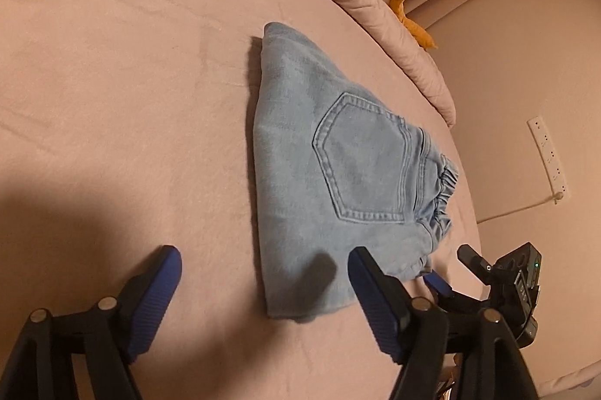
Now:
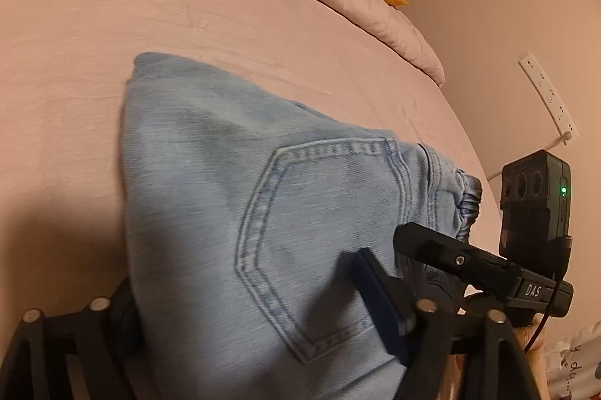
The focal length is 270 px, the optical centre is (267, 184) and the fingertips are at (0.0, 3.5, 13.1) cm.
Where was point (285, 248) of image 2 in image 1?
[339, 144]
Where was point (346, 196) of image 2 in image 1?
[374, 132]
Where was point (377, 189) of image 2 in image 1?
[391, 135]
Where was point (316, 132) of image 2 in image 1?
[363, 93]
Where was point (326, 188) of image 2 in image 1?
[364, 125]
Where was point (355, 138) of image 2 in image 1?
[382, 107]
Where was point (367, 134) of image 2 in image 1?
[385, 109]
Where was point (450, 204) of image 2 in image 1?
[434, 171]
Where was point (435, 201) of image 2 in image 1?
[424, 164]
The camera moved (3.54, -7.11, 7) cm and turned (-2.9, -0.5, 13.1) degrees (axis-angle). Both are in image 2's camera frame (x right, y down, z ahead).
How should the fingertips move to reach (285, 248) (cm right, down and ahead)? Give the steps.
Match in image 1: (339, 144)
Lens distortion: small
Corrected for the turn = (339, 144) rotated by (2.9, 0.5, -13.1) degrees = (330, 114)
Shift in y = 114 - 248 = -134 px
Pixels from centre = 114 - 184 = -70 px
Depth = (focal length * move down - pixels from centre * move ahead) / shift = (270 * (-7.11) - (-70) * 7) / (-134) = (-1919.7 - (-490)) / (-134) = -1429.7 / (-134) = 10.7 cm
Right of the camera = (x - centre x) * depth / focal length = (285 - 267) * 10.7 / 270 = 0.7 cm
Down from the camera = (y - centre y) * depth / focal length = (248 - 184) * 10.7 / 270 = 2.5 cm
Offset = (right, down, depth) - fingertips = (0.7, 2.5, 10.7) - (0.0, 3.5, 13.1) = (0.7, -1.0, -2.4) cm
Would the fingertips close on that exact spot? maybe
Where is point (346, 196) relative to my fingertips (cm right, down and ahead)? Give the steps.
Match in image 1: (374, 132)
Lens distortion: too large to triangulate
Depth ~ 11.8 cm
Right of the camera = (x - centre x) * depth / focal length = (346 - 267) * 11.8 / 270 = 3.5 cm
Down from the camera = (y - centre y) * depth / focal length = (196 - 184) * 11.8 / 270 = 0.5 cm
Offset = (right, down, depth) - fingertips = (3.5, 0.5, 11.8) - (0.0, 3.5, 13.1) = (3.5, -3.0, -1.3) cm
Would the fingertips close on that exact spot? no
